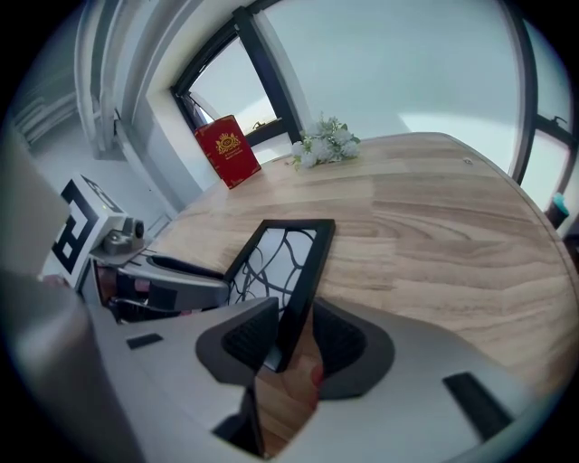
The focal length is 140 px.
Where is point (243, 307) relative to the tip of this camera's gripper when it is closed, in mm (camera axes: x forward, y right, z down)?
(-26, -26, -1)

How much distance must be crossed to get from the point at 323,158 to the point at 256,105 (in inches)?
43.96

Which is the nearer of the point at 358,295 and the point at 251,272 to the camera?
the point at 358,295

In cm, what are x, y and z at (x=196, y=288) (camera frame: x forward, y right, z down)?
(9.4, -8.0, 4.9)

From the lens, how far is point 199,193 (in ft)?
3.824

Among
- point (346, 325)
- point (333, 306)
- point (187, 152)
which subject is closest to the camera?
point (346, 325)

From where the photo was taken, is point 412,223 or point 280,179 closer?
point 412,223

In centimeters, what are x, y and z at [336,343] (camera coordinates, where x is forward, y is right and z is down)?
(6.8, 2.7, 7.1)

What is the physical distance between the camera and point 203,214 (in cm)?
43.5

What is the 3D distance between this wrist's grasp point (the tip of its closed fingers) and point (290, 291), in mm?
14

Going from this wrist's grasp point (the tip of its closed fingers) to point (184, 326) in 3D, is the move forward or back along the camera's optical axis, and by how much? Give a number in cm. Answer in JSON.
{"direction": "back", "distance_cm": 5.8}

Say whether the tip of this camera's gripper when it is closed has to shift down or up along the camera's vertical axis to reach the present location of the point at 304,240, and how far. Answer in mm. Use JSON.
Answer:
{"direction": "up", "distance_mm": 41}

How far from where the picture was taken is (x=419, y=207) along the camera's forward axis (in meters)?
0.131

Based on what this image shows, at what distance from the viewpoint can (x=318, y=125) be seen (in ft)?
0.962

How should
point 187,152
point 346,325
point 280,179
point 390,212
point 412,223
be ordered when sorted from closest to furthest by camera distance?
1. point 346,325
2. point 412,223
3. point 390,212
4. point 280,179
5. point 187,152

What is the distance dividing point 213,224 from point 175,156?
3.961 ft

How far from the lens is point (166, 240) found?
1.459ft

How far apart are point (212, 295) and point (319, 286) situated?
9.9 cm

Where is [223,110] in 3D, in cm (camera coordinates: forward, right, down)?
(96.9, -66.9, -113.9)

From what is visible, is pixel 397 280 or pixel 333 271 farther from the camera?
pixel 333 271

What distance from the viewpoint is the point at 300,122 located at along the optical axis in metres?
0.763

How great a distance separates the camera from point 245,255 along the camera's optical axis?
0.510ft

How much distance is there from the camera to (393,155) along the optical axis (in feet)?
0.816

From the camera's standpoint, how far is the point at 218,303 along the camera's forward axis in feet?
0.380

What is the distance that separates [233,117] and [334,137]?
445 mm

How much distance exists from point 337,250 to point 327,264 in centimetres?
1.9

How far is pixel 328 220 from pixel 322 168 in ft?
0.726
